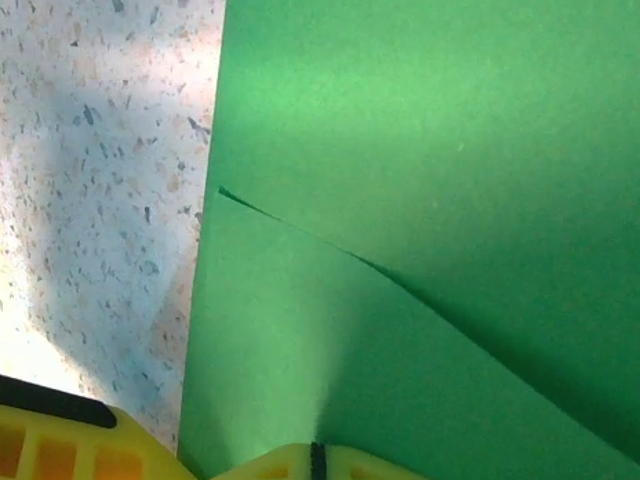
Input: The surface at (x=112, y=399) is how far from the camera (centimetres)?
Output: 14.2 cm
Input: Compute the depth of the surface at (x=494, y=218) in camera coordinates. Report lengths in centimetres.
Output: 6.7 cm
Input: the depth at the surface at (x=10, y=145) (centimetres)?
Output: 15.6 cm
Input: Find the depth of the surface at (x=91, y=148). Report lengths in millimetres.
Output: 127 mm
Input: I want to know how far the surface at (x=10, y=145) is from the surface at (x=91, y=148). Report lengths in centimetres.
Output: 4.7 cm
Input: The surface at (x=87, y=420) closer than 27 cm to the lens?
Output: Yep
